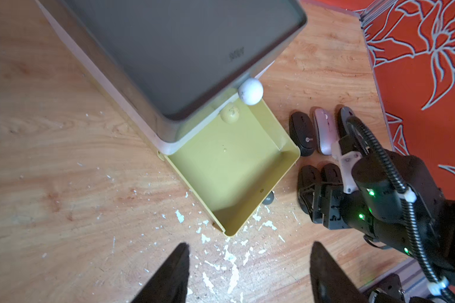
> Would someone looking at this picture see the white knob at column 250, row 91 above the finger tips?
Yes.
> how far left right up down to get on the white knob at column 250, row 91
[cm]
It needs 0.1 centimeters to the right and 3.7 centimeters up.
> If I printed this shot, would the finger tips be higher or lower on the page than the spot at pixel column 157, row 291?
In the shot, the finger tips appear higher than the spot at pixel column 157, row 291.
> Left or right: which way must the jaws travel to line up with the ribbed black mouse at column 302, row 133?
Right, judging by the image.
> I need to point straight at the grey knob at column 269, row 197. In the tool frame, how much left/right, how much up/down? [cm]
To line the gripper up with the grey knob at column 269, row 197 in its own frame, it should move 3.7 centimeters to the right and 16.4 centimeters down.
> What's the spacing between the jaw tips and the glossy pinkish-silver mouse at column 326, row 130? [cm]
The fingertips are 43.9 centimeters from the glossy pinkish-silver mouse at column 326, row 130.
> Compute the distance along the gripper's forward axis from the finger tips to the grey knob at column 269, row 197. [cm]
22.0 centimeters in the pointing direction.
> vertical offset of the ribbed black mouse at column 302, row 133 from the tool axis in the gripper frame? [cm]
The gripper's vertical error to the ribbed black mouse at column 302, row 133, expressed in its own frame, is 10.1 centimeters down.
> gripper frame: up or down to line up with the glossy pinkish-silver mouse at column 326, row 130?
In the gripper's own frame, pointing straight at the glossy pinkish-silver mouse at column 326, row 130 requires the gripper to move down.
